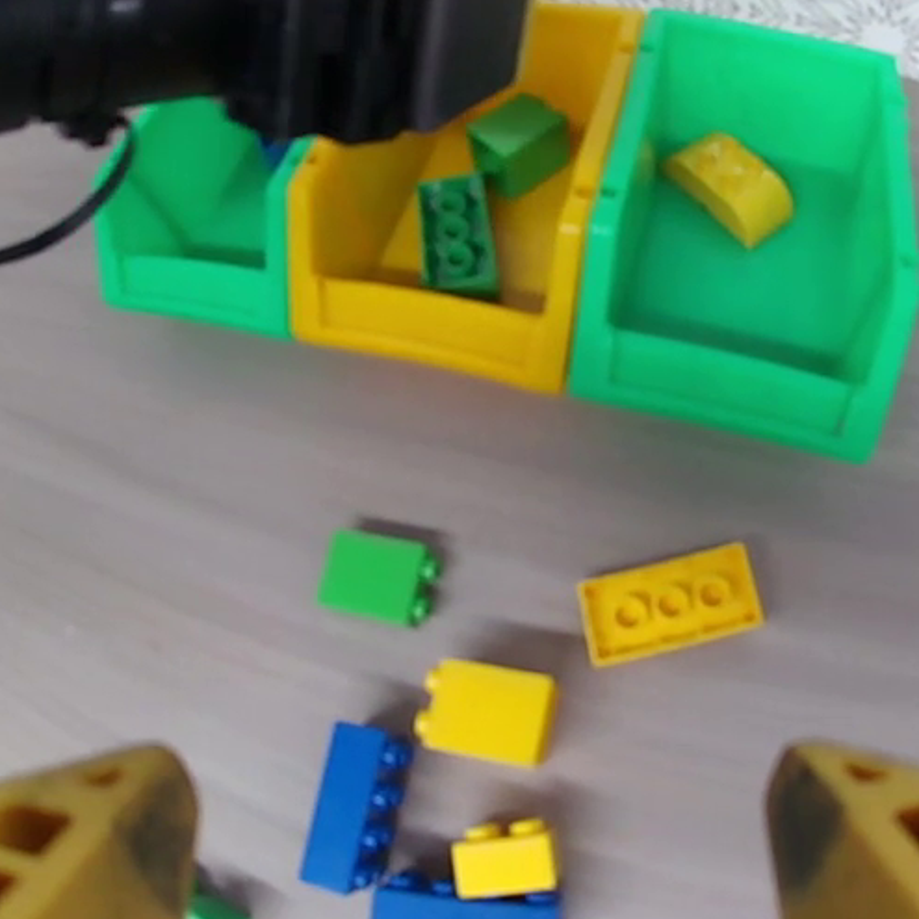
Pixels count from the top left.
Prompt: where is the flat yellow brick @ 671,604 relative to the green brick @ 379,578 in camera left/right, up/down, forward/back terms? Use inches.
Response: 4.3 to the right, 0.3 down and 0.6 back

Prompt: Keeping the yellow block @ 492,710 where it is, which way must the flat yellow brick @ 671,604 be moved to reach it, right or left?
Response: left

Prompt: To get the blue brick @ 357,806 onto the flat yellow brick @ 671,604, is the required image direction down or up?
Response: up

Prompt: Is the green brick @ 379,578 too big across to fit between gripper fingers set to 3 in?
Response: No.

